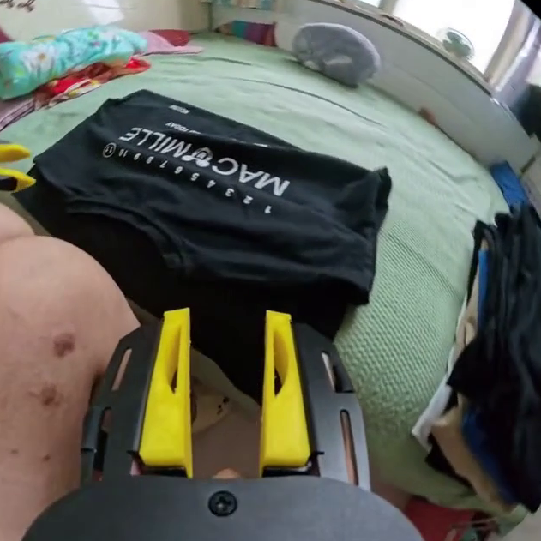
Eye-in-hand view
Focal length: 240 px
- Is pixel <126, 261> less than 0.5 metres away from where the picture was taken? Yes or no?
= yes
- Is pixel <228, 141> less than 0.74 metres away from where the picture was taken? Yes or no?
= yes
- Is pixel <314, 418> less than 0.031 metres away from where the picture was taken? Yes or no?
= no
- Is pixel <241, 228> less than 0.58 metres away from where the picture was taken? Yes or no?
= yes
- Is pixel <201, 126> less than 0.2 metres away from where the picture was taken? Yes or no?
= no
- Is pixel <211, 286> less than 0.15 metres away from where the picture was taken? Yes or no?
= no
